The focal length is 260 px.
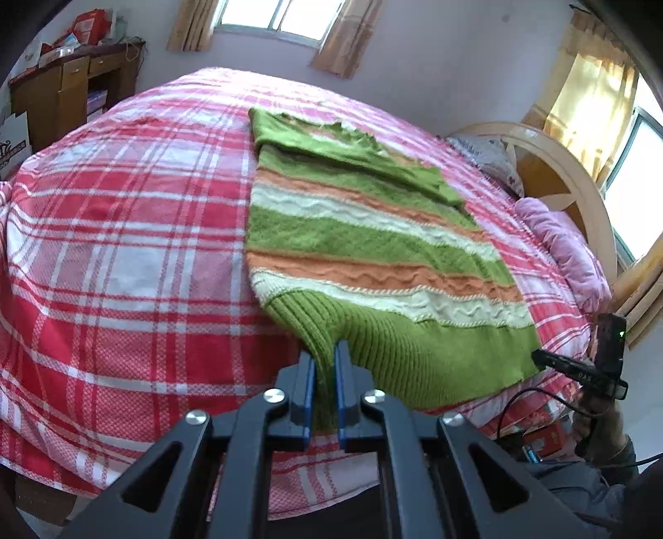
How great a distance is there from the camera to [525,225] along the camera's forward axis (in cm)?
72.0

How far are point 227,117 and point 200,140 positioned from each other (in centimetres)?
13.1

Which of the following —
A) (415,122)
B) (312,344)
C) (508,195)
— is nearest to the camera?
(312,344)

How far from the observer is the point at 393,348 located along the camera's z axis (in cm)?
13.9

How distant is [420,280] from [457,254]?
108 mm

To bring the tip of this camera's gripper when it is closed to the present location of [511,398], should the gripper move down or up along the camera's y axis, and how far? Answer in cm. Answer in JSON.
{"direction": "down", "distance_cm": 10.1}

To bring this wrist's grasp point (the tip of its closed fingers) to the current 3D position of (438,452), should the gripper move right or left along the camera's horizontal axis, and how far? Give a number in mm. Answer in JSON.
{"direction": "right", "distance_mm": 35}

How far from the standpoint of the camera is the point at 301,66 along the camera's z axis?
4.983 feet

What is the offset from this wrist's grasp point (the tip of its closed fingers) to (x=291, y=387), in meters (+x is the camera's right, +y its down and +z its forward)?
(-0.011, 0.003, -0.046)

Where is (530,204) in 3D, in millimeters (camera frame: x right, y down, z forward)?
(868, -324, 757)

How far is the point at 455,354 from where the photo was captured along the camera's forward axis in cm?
18.7

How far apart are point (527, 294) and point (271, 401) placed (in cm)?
46.7

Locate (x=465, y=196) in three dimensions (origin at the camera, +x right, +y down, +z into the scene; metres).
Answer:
(0.360, -0.217, 0.543)

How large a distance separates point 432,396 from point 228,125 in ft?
1.442

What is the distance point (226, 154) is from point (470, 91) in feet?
7.732

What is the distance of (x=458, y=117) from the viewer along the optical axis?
1.617 metres

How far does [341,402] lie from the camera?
0.075m

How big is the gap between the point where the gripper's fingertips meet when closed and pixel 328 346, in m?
0.021

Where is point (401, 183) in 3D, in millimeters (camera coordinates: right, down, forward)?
(124, -156, 369)

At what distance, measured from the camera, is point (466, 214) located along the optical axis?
42.0cm

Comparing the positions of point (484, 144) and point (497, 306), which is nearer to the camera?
point (497, 306)

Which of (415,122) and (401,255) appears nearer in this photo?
(401,255)

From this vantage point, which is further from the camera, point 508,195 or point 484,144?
point 484,144

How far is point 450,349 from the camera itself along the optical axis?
18.9 centimetres

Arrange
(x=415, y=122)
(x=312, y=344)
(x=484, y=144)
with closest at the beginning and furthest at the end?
1. (x=312, y=344)
2. (x=484, y=144)
3. (x=415, y=122)

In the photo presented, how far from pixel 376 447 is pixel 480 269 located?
1.044 feet

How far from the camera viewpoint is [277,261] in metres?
0.183
